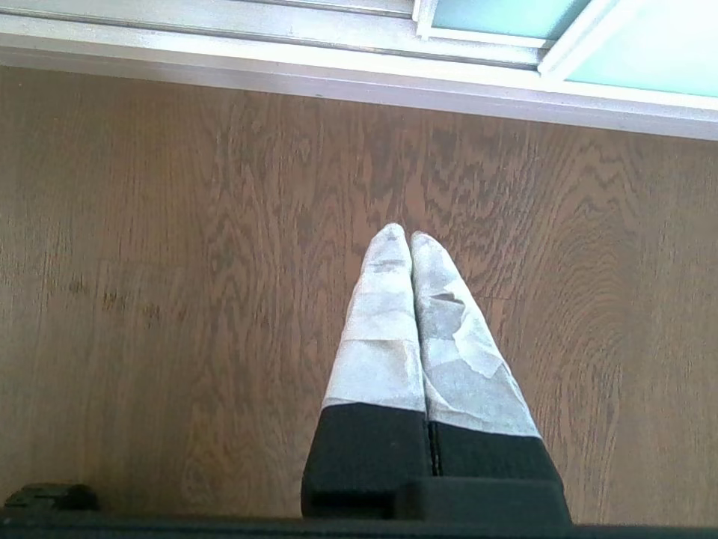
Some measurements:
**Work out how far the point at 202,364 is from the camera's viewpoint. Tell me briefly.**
Measured from the camera, the point at 202,364 is 23.0in away.

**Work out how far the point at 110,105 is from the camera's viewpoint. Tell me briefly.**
Measured from the camera, the point at 110,105 is 23.0in away.

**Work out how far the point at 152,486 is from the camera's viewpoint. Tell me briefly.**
Measured from the camera, the point at 152,486 is 22.9in away.

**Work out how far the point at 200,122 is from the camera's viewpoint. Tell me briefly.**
Measured from the camera, the point at 200,122 is 23.0in away.

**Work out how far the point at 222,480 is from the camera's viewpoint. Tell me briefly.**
Measured from the camera, the point at 222,480 is 23.0in away.

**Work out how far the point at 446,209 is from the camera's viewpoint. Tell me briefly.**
Measured from the camera, the point at 446,209 is 23.2in away.

